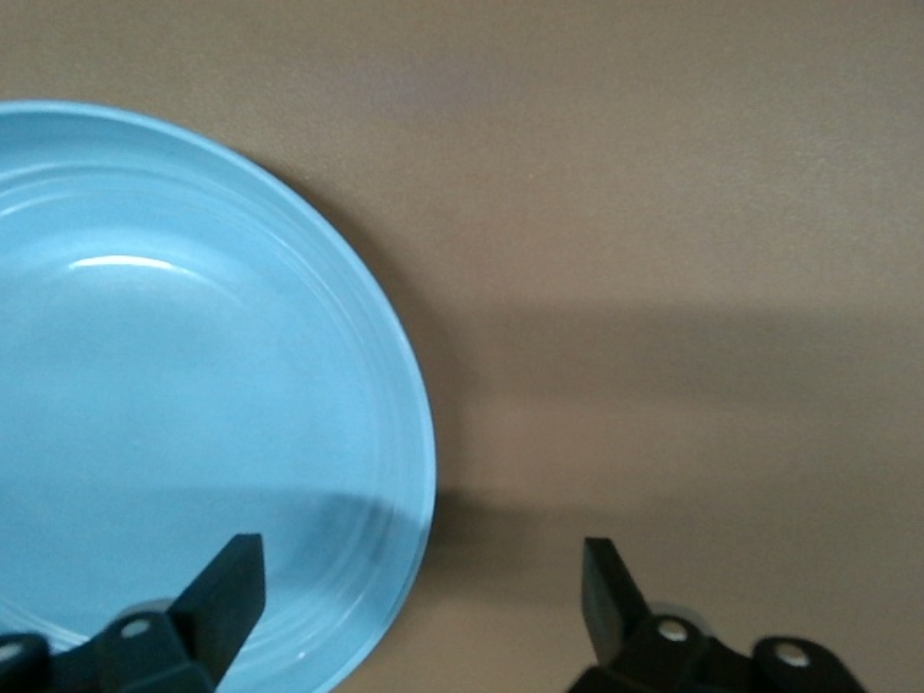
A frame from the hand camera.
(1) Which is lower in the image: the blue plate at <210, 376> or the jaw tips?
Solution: The jaw tips.
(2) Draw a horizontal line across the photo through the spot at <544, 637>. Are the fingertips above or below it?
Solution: Above.
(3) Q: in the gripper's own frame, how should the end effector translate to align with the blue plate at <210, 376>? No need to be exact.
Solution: 68 mm left, 50 mm up.
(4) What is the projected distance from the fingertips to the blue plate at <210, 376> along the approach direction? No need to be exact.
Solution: Approximately 16 mm.
